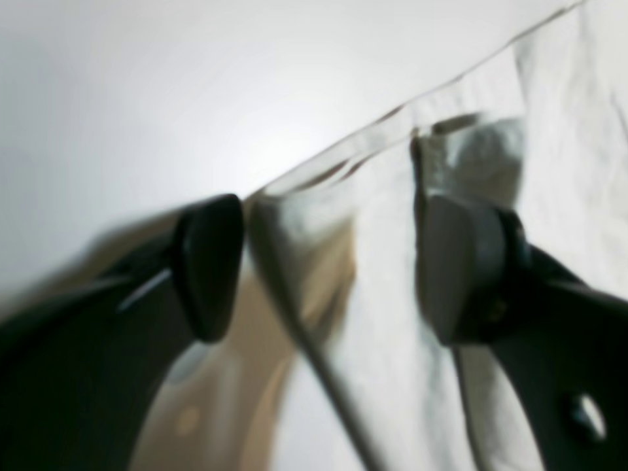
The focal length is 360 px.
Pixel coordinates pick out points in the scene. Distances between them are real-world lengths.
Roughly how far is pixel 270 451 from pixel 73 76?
132 millimetres

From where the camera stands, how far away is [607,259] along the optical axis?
29.0 centimetres

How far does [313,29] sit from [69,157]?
100 millimetres

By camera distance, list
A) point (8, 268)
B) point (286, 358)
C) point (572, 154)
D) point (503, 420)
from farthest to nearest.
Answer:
point (572, 154) > point (503, 420) > point (286, 358) > point (8, 268)

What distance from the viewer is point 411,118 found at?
0.558ft

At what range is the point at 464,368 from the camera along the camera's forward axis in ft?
0.59

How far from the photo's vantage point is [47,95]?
0.10 m

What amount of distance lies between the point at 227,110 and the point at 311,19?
5.5cm

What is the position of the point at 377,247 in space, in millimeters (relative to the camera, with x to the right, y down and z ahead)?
(28, 5, 155)

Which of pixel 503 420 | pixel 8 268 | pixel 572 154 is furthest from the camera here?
pixel 572 154

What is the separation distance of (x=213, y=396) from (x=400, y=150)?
12.6 cm

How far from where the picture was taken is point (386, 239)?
0.16 m

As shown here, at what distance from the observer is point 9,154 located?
9.5 centimetres

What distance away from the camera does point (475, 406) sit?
0.596 feet

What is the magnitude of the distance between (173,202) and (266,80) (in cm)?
5.6

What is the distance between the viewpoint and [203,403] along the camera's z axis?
0.11m

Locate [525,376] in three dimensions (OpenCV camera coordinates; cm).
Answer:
(4.5, 3.0, 7.1)

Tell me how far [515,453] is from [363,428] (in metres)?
0.12

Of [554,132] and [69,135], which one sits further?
[554,132]

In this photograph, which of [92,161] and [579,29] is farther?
[579,29]

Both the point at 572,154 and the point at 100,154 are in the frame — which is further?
the point at 572,154

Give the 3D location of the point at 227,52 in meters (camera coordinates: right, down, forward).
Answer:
(-0.029, -0.063, 0.125)

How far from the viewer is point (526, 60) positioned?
0.23m
